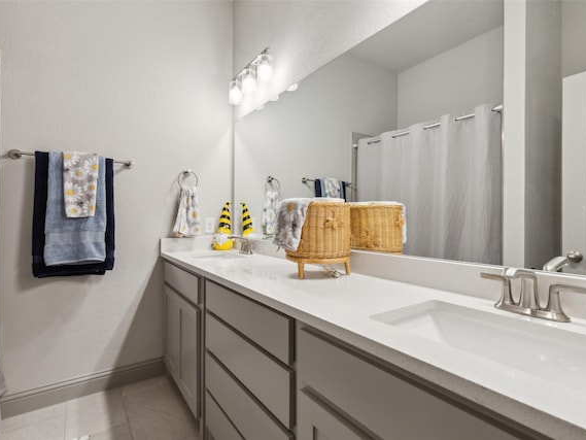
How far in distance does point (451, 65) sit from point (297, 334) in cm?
97

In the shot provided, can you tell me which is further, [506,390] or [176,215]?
[176,215]

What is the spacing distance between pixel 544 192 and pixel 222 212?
1821 mm

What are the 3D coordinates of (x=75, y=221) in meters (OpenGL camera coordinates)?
(-1.18, -0.01, -1.63)

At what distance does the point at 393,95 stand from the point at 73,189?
1660 millimetres

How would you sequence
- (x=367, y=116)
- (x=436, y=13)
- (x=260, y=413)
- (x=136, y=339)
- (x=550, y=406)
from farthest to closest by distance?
(x=136, y=339)
(x=367, y=116)
(x=436, y=13)
(x=260, y=413)
(x=550, y=406)

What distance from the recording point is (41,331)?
1.65 m

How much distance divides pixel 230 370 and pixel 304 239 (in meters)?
0.54

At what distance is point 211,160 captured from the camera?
7.26ft

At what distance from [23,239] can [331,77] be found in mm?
1807

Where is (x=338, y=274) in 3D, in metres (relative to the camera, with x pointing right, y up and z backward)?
(0.18, -0.22, -1.23)

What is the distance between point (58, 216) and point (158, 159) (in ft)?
2.14

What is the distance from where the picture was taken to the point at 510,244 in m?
0.89

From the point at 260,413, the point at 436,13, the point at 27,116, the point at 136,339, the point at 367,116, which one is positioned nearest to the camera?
the point at 260,413

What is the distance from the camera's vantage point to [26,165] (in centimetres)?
160

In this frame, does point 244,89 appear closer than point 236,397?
No

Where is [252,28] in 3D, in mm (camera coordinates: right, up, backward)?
(-274, 1299, -2077)

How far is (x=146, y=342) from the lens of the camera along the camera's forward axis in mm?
1964

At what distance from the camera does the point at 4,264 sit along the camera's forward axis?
61.2 inches

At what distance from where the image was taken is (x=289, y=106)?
1804 millimetres

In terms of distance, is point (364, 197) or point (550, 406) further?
point (364, 197)

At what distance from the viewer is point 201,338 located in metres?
1.37

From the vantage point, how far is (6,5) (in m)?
1.55
